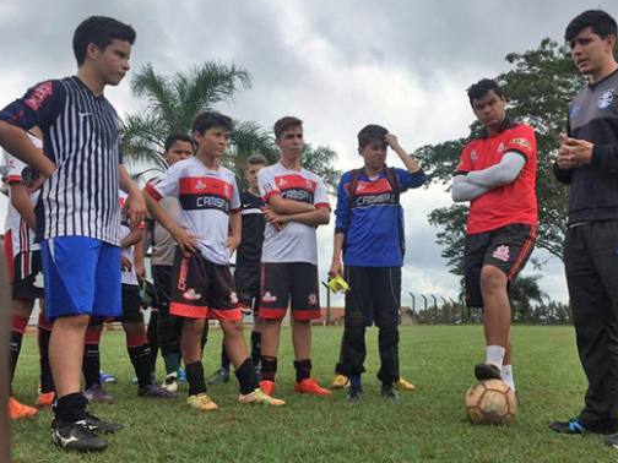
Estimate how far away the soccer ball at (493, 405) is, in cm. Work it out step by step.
Opposite edges: (464, 402), (517, 402)
Actual size ≈ 30.6 cm
Size in the image = 517 - 464 = 53 px
Focal length ≈ 670 px
Distance from the camera = focal length * actual size / size in the image = 670 * 30.6 / 53 = 386.8 cm
